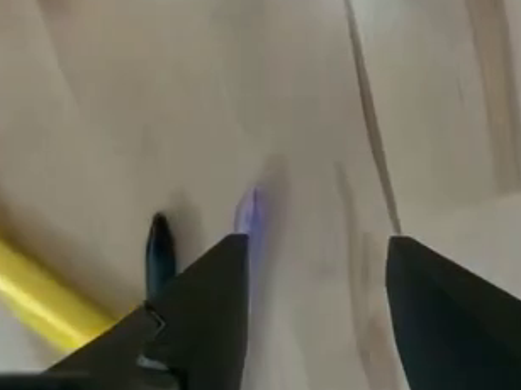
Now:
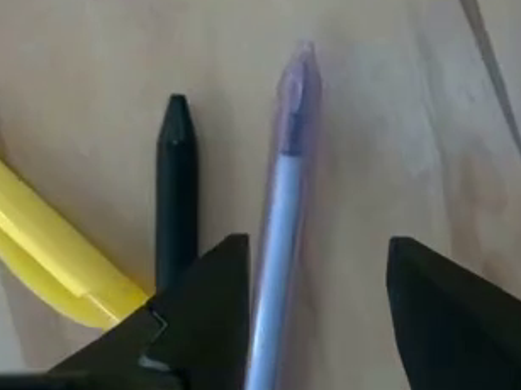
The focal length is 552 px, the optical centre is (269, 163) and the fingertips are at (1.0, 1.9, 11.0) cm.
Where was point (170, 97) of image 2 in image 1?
[154, 216]
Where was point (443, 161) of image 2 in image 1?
[350, 262]
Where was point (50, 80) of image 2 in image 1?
[53, 192]
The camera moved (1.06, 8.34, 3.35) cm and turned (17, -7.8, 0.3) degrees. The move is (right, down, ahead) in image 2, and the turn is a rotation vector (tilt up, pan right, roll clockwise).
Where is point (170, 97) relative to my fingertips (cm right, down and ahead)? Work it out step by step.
Same point in image 1: (154, 216)
Lens distortion: small
Corrected for the turn = (154, 216) rotated by (-17, 7.8, -0.3) degrees = (226, 389)
Parallax in y = 389 - 97 = 292 px
Pixels from centre = 389 - 163 = 226 px
Depth = (focal length * move down - pixels from centre * move ahead) / parallax = (552 * 8.34 - 226 * 3.35) / 292 = (4603.68 - 757.1) / 292 = 3846.58 / 292 = 13.2 cm
Right of the camera = (x - centre x) * depth / focal length = (170 - 269) * 13.2 / 552 = -2.4 cm
Down from the camera = (y - centre y) * depth / focal length = (97 - 163) * 13.2 / 552 = -1.6 cm
From the fingertips = (right, down, depth) - fingertips = (-2.4, -1.6, 13.2) - (1.0, 1.9, 11.0) = (-3.4, -3.5, 2.2) cm
Is that point where the fingertips would close? no
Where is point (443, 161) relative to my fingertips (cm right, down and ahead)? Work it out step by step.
Same point in image 1: (350, 262)
Lens distortion: small
Corrected for the turn = (350, 262) rotated by (-17, 7.8, -0.3) degrees = (444, 452)
Parallax in y = 452 - 161 = 291 px
Pixels from centre = 452 - 163 = 289 px
Depth = (focal length * move down - pixels from centre * move ahead) / parallax = (552 * 8.34 - 289 * 3.35) / 291 = (4603.68 - 968.15) / 291 = 3635.53 / 291 = 12.5 cm
Right of the camera = (x - centre x) * depth / focal length = (443 - 269) * 12.5 / 552 = 3.9 cm
Down from the camera = (y - centre y) * depth / focal length = (161 - 163) * 12.5 / 552 = 0.0 cm
From the fingertips = (right, down, depth) - fingertips = (3.9, 0.0, 12.5) - (1.0, 1.9, 11.0) = (2.9, -1.9, 1.5) cm
Is that point where the fingertips would close? no
